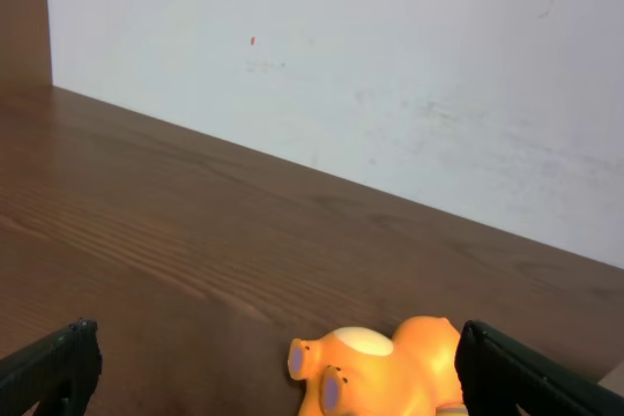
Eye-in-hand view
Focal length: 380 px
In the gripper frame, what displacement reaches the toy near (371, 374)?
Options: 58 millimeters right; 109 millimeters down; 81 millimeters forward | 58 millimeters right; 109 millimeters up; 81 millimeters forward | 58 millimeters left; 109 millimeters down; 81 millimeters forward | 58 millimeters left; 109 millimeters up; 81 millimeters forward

58 millimeters right; 109 millimeters down; 81 millimeters forward

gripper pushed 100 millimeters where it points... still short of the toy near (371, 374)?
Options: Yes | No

No

